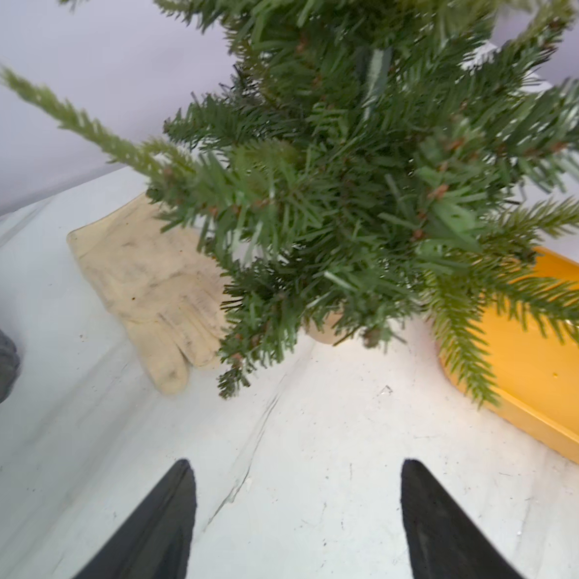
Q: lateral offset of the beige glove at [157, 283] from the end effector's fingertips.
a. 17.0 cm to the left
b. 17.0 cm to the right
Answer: a. 17.0 cm to the left
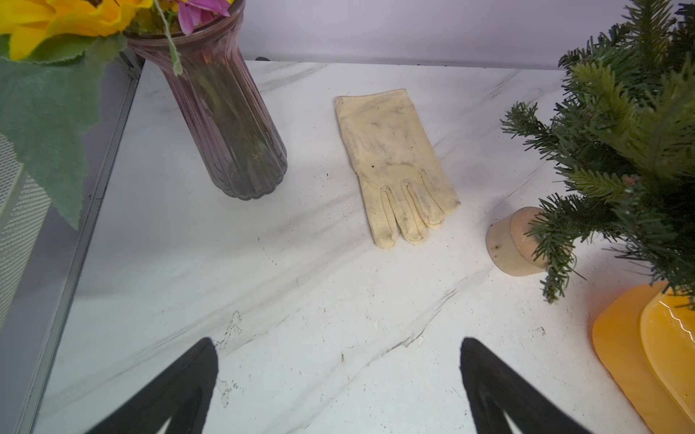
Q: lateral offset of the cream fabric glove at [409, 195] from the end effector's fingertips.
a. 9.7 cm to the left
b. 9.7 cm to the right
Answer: b. 9.7 cm to the right
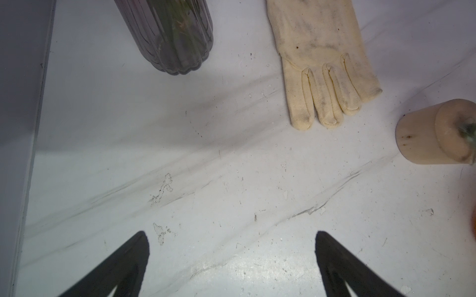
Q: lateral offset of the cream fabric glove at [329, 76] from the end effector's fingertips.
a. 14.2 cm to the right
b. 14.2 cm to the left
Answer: a. 14.2 cm to the right
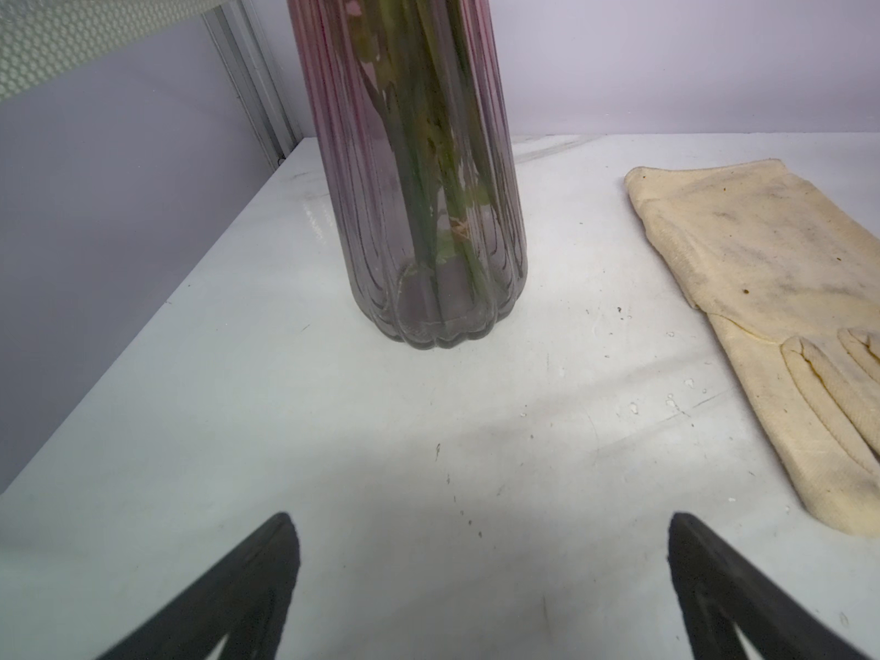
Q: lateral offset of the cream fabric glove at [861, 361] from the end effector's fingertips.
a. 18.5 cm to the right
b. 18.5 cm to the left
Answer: a. 18.5 cm to the right
